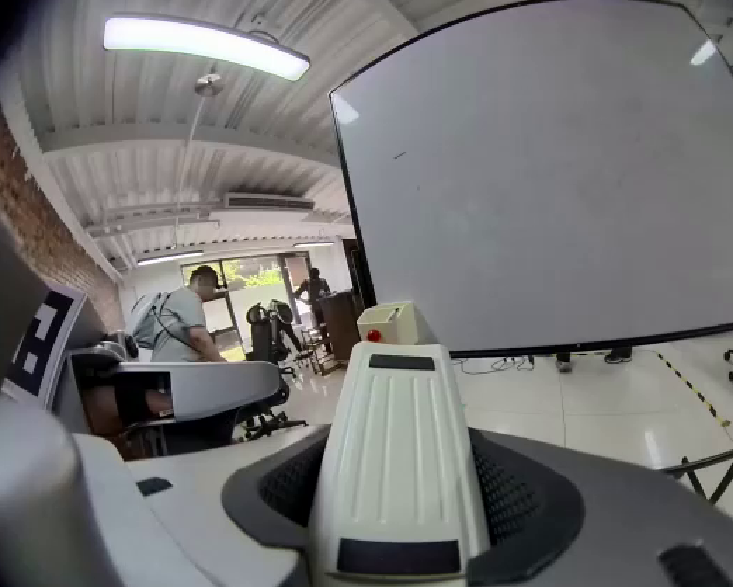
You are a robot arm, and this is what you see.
How far is the spot at pixel <444, 330> from me, looking through this camera?
47.9 cm.
what's the gap in depth from the spot at pixel <586, 305> to the spot at pixel <302, 191>
329.7 cm.
Next: depth of the spot at pixel <493, 141> minus depth of the spot at pixel <407, 379>.
25.6 cm.
